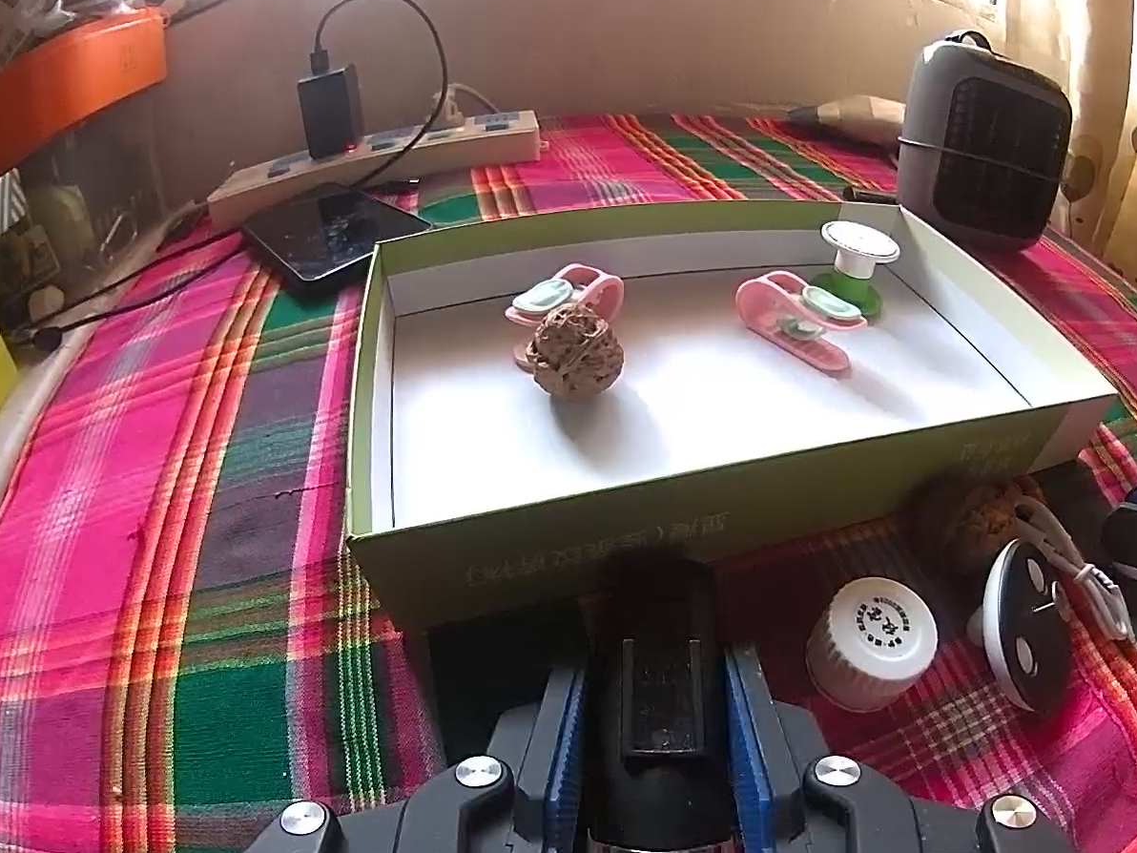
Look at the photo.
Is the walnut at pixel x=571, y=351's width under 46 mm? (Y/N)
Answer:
Y.
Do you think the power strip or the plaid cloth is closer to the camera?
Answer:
The plaid cloth.
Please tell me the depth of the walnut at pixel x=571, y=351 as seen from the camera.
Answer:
Around 165 mm.
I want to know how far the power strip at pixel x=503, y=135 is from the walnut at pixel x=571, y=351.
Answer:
Around 288 mm.
